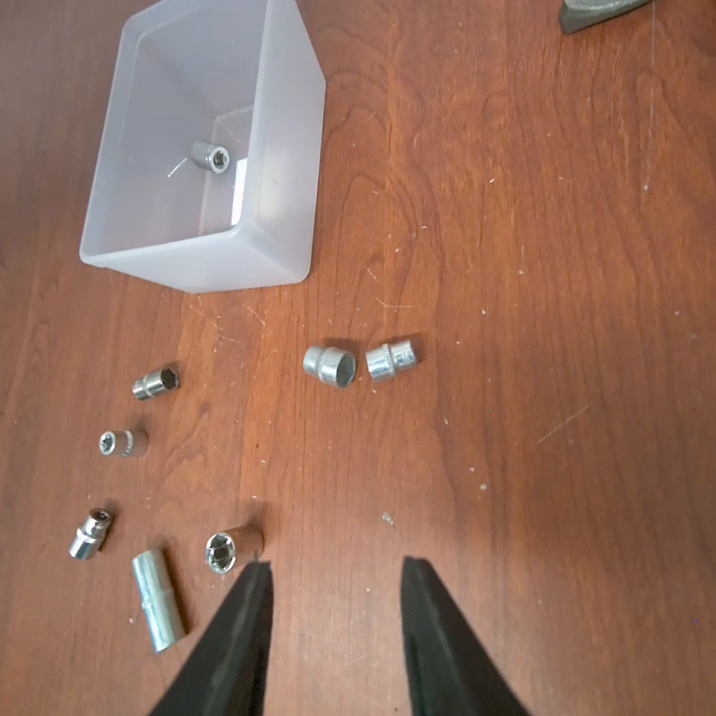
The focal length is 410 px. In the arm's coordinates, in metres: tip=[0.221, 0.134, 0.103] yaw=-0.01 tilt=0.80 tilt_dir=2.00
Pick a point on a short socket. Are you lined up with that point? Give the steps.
Short socket: pixel (329, 365)
Going straight down, the gripper lands at: (429, 528)
Offset right in the picture ≈ -0.044 m
Offset up in the picture ≈ 0.071 m
Picture right, in the arm's axes = (cos(yaw), sin(yaw)) = (cos(-0.01), sin(-0.01)) = (1.000, -0.010)
Picture up, in the arm's axes = (-sin(yaw), cos(yaw)) = (0.010, 1.000)
Move = offset right · picture right + offset up · picture up = -0.044 · (1.000, -0.010) + 0.071 · (0.010, 1.000) = (-0.043, 0.071) m
Goal = tip + move = (0.221, 0.134) + (-0.043, 0.071) = (0.178, 0.205) m
Distance to move = √((-0.043)² + 0.071²) = 0.083 m
Lined up (within 0.02 m)? 0.083 ≥ 0.02, so no
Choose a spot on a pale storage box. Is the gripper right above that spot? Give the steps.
Pale storage box: pixel (216, 71)
Going straight down, the gripper lands at: (429, 528)
Offset right in the picture ≈ -0.121 m
Offset up in the picture ≈ 0.258 m
Picture right, in the arm's axes = (cos(yaw), sin(yaw)) = (cos(-0.01), sin(-0.01)) = (1.000, -0.010)
Picture up, in the arm's axes = (-sin(yaw), cos(yaw)) = (0.010, 1.000)
Move = offset right · picture right + offset up · picture up = -0.121 · (1.000, -0.010) + 0.258 · (0.010, 1.000) = (-0.118, 0.259) m
Goal = tip + move = (0.221, 0.134) + (-0.118, 0.259) = (0.103, 0.393) m
Distance to move = √((-0.118)² + 0.259²) = 0.285 m
Lined up (within 0.02 m)? 0.285 ≥ 0.02, so no
